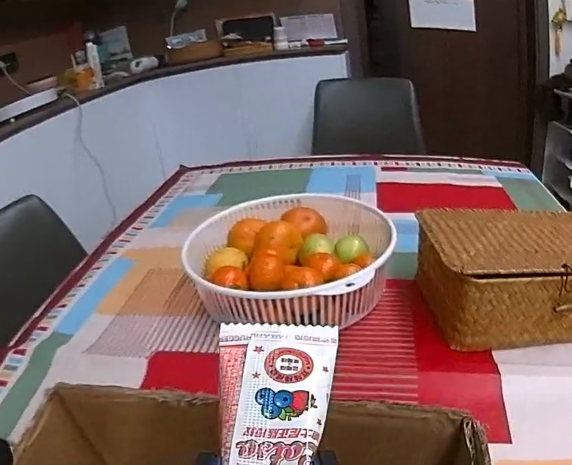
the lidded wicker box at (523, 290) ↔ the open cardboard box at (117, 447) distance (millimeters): 373
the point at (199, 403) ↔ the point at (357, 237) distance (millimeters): 394
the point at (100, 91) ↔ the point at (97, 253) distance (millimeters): 1079
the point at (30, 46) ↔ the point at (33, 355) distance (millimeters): 1750
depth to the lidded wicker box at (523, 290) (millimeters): 377
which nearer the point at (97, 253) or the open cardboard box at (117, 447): open cardboard box at (117, 447)
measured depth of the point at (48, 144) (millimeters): 1246
